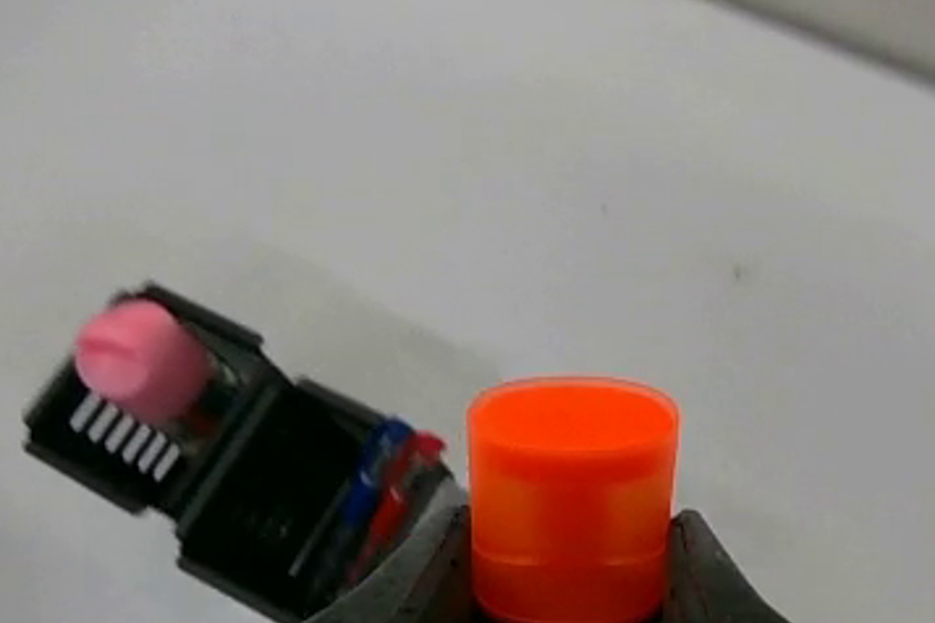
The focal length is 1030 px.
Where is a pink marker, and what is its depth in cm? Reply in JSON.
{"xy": [142, 357], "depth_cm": 39.2}
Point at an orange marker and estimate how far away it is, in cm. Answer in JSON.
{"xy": [572, 454], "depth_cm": 12.1}
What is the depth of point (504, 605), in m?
0.133
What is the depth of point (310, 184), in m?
0.576
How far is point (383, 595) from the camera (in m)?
0.108
